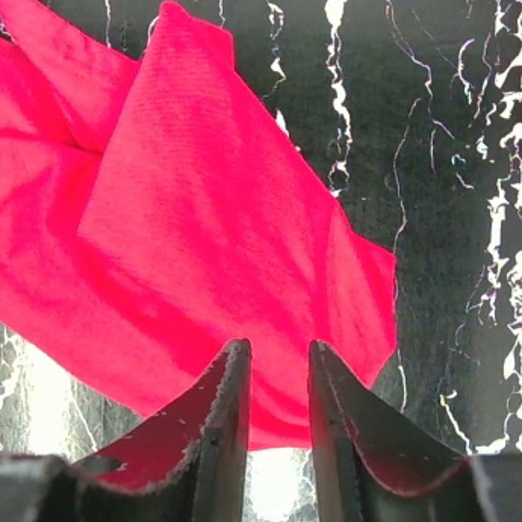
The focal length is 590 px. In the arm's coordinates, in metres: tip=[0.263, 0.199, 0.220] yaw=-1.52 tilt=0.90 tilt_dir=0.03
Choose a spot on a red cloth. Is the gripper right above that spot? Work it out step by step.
Red cloth: pixel (123, 205)
Where the gripper would land: (273, 324)
Offset right in the image ≈ -0.080 m
Offset up in the image ≈ 0.065 m
Image right, in the arm's axes = (cos(yaw), sin(yaw)) = (cos(-1.52), sin(-1.52)) = (0.051, -0.999)
Image up, in the arm's axes = (-sin(yaw), cos(yaw)) = (0.999, 0.051)
Move = offset right × image right + offset up × image up = -0.080 × (0.051, -0.999) + 0.065 × (0.999, 0.051) = (0.061, 0.083) m
Target = tip + move = (0.263, 0.199) + (0.061, 0.083) = (0.324, 0.282) m
Length of the move = √(0.061² + 0.083²) = 0.103 m
Lined up (within 0.02 m)? 0.103 ≥ 0.02, so no
